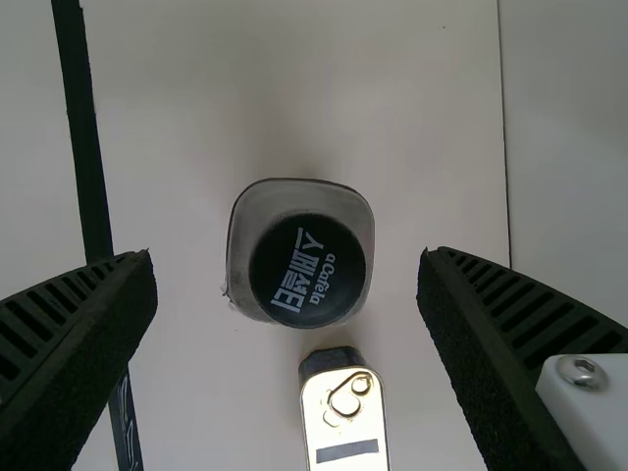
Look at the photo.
(1) Estimate the extra distance from the camera to the spot at pixel [489, 102] compared with the spot at pixel [59, 326]. (in millimeters) Digits only.
Solution: 213
(2) how far between the spot at pixel [40, 315] and the spot at pixel [38, 372]
(in millimeters) Digits only.
Solution: 18
(3) Is it the spot at pixel [38, 372] or the spot at pixel [433, 117] that's closer to the camera?
Solution: spot at pixel [38, 372]
